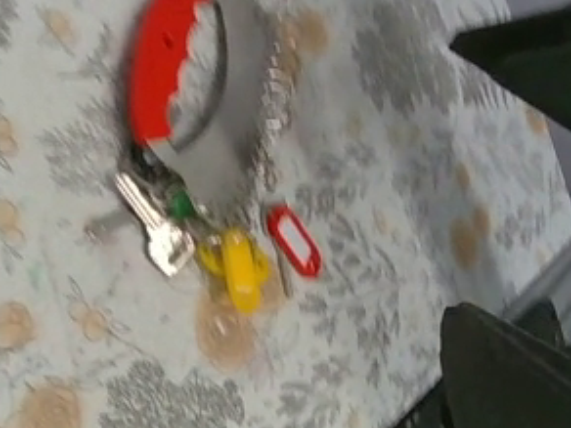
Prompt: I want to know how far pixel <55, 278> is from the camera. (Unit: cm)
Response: 31 cm.

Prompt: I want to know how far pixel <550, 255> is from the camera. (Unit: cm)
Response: 70 cm.

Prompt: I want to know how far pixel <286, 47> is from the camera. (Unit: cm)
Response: 46 cm.

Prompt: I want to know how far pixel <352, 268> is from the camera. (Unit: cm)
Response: 47 cm.

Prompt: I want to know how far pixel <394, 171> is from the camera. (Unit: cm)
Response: 52 cm.

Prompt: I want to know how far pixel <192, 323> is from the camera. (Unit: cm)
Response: 36 cm.

